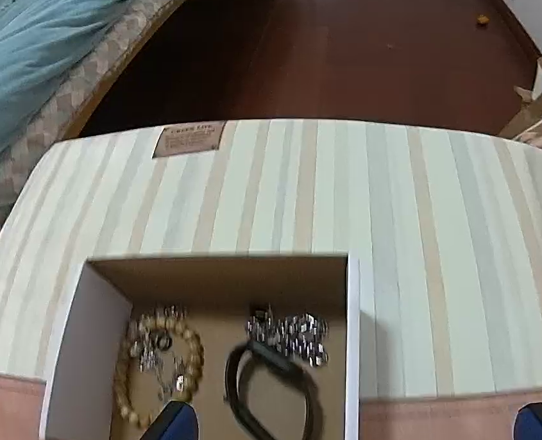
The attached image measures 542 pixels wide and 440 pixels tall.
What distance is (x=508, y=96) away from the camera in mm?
1050

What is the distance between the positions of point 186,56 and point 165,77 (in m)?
0.153

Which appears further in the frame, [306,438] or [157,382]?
[157,382]

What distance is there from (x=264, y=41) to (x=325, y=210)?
1305 mm

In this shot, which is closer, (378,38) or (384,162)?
(384,162)

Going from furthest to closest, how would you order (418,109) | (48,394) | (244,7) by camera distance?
1. (244,7)
2. (418,109)
3. (48,394)

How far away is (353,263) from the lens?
7.96 inches

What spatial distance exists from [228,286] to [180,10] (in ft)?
6.577

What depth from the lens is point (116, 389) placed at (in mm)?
253

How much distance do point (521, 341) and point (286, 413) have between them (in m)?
0.168

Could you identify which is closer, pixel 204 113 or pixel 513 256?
pixel 513 256

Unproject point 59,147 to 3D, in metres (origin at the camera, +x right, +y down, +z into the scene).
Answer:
(-0.284, -0.107, 0.469)

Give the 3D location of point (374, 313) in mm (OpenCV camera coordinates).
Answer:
(70, 63, 257)

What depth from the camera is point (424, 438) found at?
201 millimetres

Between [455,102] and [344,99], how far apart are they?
12.87 inches

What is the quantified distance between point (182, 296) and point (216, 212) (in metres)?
0.090

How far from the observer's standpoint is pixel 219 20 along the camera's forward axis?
1636mm

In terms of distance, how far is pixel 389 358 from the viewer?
23.6 centimetres

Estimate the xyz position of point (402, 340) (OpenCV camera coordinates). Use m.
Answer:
(0.086, 0.079, 0.242)

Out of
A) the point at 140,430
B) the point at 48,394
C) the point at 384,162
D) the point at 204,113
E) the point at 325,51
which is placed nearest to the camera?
the point at 48,394

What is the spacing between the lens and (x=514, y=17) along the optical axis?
124.1 centimetres

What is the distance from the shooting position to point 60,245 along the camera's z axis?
0.362 meters

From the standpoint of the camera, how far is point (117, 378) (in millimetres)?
260
